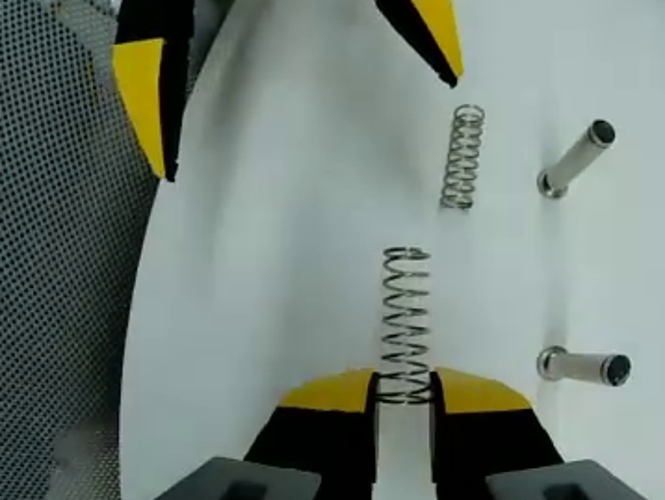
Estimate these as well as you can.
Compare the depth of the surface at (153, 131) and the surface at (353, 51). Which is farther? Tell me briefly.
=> The surface at (353, 51) lies farther out.
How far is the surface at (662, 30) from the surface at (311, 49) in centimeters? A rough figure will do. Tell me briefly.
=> It's about 27 centimetres.
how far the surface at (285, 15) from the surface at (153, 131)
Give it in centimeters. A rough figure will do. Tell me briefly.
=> About 15 centimetres apart.
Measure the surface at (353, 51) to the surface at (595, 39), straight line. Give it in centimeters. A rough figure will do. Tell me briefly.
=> It's about 16 centimetres.
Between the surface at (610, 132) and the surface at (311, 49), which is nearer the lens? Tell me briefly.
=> I'd say the surface at (610, 132).
